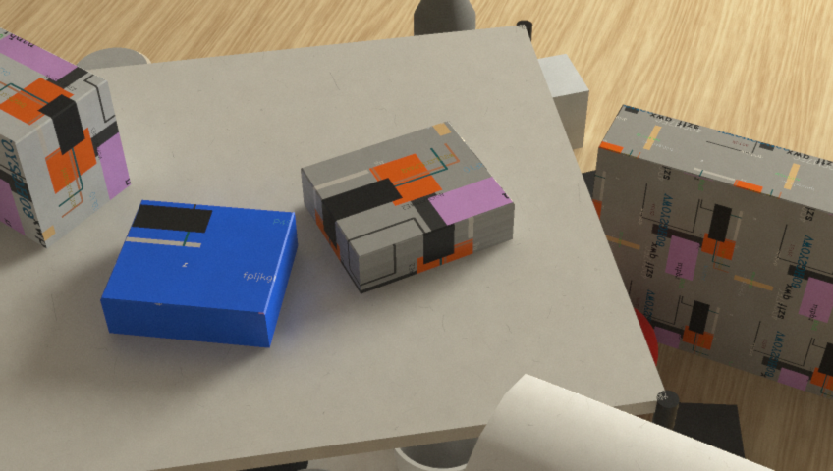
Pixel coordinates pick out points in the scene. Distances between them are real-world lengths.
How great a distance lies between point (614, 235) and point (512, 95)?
0.833 ft

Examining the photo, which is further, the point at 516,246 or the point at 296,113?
the point at 296,113

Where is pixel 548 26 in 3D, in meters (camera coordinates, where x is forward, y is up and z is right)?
(1.363, 0.225, 0.142)

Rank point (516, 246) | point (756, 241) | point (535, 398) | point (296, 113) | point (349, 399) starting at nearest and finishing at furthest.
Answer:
point (535, 398) < point (349, 399) < point (516, 246) < point (296, 113) < point (756, 241)

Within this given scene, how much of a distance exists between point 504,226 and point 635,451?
0.976ft

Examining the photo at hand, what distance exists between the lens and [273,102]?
764 millimetres

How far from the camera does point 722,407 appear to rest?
3.138ft

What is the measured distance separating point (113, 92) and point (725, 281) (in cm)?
47.9

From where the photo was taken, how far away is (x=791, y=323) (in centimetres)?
96.4

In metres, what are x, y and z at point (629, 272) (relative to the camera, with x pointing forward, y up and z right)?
(1.004, -0.029, 0.169)

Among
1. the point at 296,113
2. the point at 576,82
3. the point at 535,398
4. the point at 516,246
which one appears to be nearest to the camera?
the point at 535,398

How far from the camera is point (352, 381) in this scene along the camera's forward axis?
610 mm

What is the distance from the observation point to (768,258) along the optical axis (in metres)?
0.932

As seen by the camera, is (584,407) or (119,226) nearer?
(584,407)

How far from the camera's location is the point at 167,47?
1343 millimetres

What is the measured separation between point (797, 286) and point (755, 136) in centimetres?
32.5

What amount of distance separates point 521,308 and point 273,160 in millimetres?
178

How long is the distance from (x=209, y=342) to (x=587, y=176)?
58.2 centimetres

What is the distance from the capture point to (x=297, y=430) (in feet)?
1.934

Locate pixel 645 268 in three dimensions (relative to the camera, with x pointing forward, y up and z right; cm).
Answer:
(99.3, -2.6, 18.0)

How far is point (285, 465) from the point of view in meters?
0.914

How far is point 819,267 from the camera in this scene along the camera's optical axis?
3.006 ft
